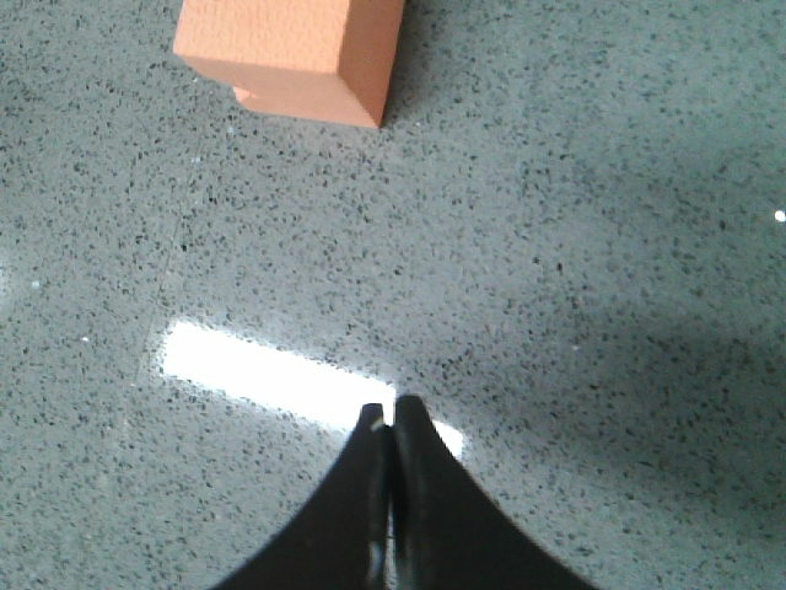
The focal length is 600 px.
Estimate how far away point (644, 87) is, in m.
0.234
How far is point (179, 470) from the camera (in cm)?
26.4
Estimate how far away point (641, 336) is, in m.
0.229
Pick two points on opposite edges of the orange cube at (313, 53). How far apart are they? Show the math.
Actual size ≈ 8.3 cm
Edge pixels: (177, 34), (392, 64)
Size in pixels = √((392 − 177)² + (64 − 34)²) = 217 px
